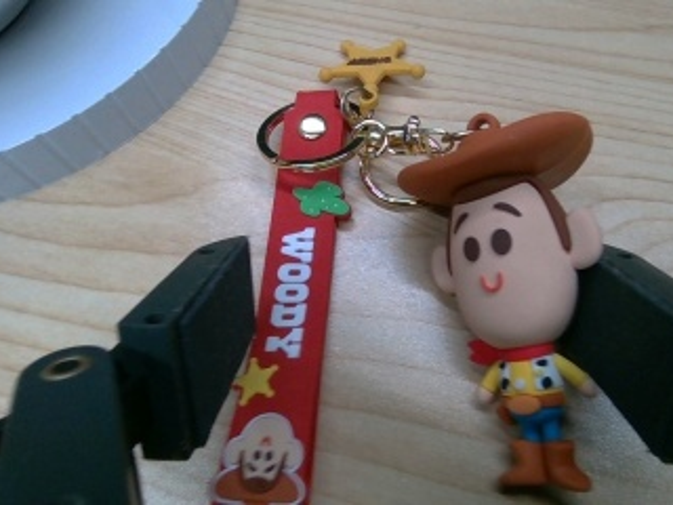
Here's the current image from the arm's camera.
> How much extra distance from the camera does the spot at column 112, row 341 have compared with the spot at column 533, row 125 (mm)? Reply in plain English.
Around 30 millimetres, I think.
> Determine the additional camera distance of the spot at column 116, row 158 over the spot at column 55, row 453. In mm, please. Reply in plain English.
The spot at column 116, row 158 is farther by 88 millimetres.
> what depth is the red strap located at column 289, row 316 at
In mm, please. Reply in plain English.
It's about 103 millimetres away.
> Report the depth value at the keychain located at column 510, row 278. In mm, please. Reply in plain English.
85 millimetres, roughly.
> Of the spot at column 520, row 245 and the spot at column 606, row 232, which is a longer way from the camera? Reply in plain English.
That would be the spot at column 606, row 232.
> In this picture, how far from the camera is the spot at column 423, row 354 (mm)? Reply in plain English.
103 millimetres, roughly.
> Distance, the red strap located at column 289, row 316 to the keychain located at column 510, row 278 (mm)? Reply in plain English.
Just about 48 millimetres.
